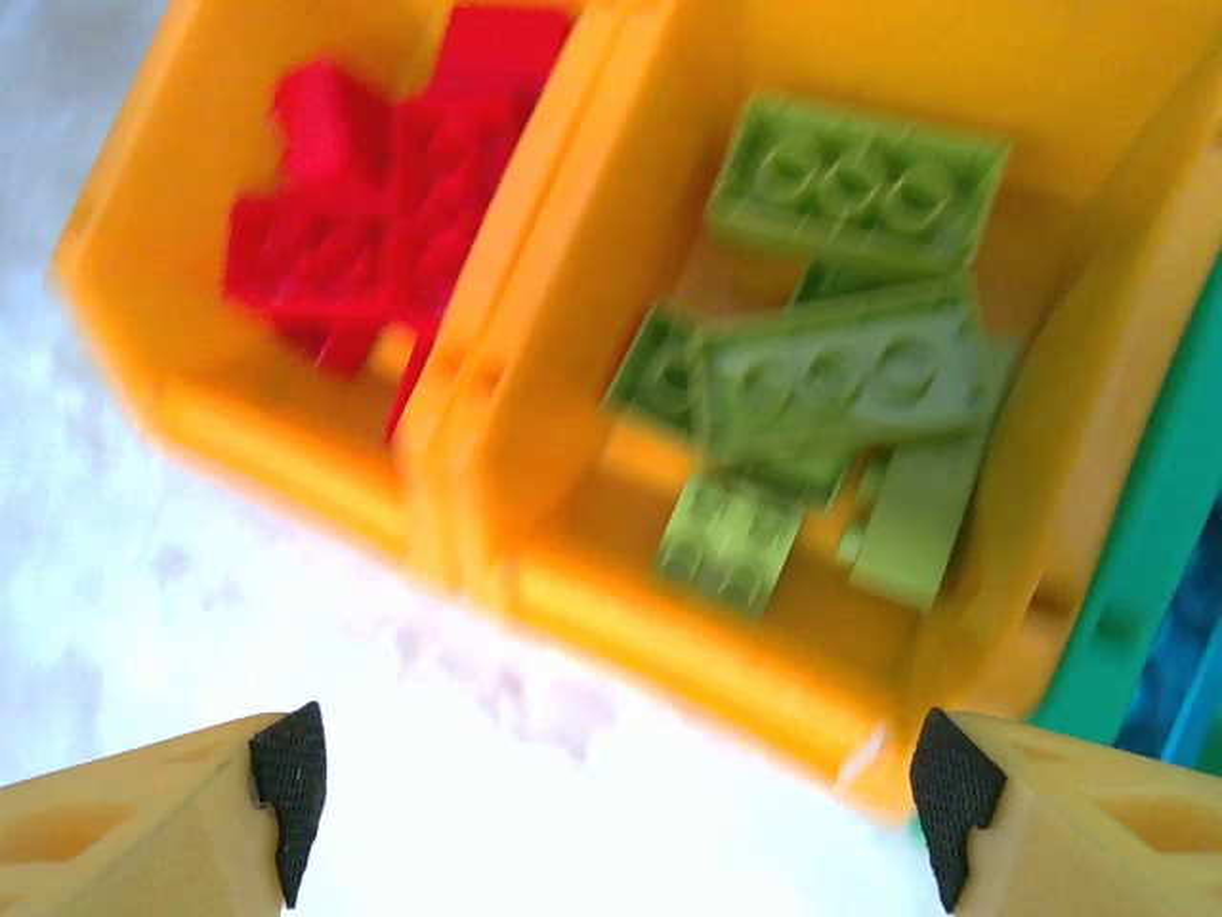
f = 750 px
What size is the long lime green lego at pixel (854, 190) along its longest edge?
2.5 inches

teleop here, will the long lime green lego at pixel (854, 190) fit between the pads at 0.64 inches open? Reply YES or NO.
NO

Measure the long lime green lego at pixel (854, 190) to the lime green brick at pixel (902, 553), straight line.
3.5 inches

